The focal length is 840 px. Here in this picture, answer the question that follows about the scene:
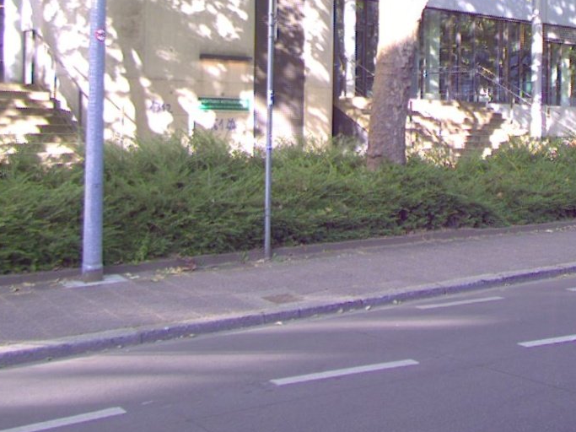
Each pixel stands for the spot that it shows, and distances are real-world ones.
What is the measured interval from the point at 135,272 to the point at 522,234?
5.49 metres

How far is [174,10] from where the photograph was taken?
17.4 m

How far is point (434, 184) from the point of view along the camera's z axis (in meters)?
11.1

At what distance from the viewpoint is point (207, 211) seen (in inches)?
375

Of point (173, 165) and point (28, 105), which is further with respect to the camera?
point (28, 105)

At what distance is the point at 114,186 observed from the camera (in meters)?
9.70

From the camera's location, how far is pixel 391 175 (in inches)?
435

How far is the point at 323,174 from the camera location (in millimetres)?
10740

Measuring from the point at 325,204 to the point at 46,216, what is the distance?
10.9 ft

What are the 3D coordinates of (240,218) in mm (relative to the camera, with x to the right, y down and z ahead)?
(-512, 17, 9521)

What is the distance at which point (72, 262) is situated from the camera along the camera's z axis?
854 cm

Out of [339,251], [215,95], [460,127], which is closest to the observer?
[339,251]

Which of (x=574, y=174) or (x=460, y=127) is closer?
(x=574, y=174)

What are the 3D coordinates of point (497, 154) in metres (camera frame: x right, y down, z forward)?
(3.64, -1.01, 14.16)

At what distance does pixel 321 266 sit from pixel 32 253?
9.31ft

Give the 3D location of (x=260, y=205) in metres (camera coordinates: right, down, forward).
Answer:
(-0.30, -0.12, 9.64)

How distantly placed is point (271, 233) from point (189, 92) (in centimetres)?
884

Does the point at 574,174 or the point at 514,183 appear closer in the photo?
the point at 514,183

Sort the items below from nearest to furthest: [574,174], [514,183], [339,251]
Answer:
1. [339,251]
2. [514,183]
3. [574,174]

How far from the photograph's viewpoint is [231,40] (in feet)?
59.5

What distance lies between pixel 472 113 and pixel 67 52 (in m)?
10.9

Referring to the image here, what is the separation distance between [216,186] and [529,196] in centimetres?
504

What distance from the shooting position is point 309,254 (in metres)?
9.75
